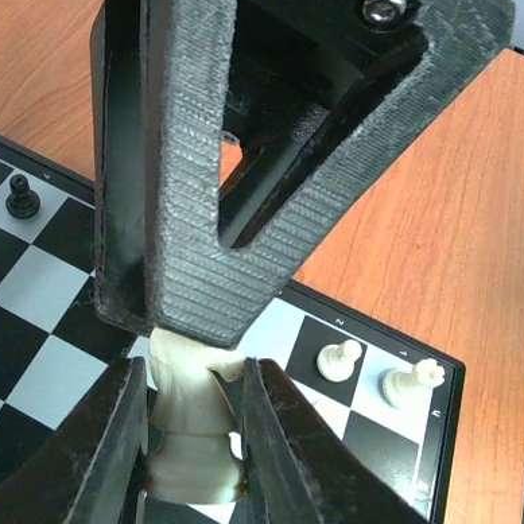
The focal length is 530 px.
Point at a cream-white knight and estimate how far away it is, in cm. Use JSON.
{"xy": [194, 469], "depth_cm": 8.2}
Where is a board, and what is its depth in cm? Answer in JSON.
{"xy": [12, 345], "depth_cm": 21.7}
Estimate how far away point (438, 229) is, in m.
0.31
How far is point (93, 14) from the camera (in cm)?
36.6
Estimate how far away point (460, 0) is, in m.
0.09
